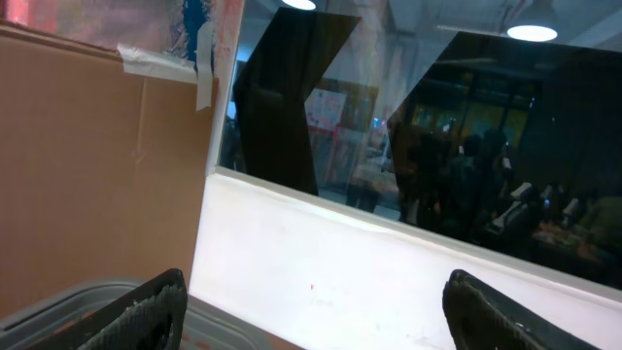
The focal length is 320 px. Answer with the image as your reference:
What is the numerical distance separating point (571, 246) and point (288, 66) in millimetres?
731

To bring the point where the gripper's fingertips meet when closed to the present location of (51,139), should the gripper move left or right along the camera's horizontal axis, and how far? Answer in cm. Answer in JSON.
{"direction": "left", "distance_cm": 38.8}

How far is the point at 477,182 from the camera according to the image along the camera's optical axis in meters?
0.67

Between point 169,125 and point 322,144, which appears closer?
point 169,125

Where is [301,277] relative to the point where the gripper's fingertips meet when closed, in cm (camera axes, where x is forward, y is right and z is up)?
(68.3, -2.8, -21.8)

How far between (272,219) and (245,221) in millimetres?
80

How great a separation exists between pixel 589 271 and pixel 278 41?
2.764ft

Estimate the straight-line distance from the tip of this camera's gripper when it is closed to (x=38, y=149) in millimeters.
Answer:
536

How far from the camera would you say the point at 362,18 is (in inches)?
28.31

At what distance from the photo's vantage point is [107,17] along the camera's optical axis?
1.620 ft

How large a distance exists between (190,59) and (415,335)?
78.1 cm

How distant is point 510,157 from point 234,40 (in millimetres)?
698

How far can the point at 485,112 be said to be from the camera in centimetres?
65.4

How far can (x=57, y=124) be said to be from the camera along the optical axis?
466mm

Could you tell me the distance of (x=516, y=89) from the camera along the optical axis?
633 millimetres

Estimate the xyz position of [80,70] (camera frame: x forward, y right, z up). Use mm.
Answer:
(475, -355, 160)

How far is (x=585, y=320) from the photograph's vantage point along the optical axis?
0.59m

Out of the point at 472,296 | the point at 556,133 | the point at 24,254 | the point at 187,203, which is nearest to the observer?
the point at 472,296

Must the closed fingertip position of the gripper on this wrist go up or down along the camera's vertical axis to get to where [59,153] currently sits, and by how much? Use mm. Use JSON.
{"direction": "up", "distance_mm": 68}

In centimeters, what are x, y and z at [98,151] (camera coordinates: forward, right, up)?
(53.7, -36.9, 4.2)

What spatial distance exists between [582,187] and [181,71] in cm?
84.2

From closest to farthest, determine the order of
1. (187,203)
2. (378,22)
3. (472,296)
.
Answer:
(472,296)
(378,22)
(187,203)

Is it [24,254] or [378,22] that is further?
[378,22]

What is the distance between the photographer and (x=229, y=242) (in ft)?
2.76

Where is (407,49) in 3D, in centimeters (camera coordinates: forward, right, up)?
(69.4, 20.8, 27.9)

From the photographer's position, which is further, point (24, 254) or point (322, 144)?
point (322, 144)

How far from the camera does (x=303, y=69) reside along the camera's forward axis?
2.545 ft
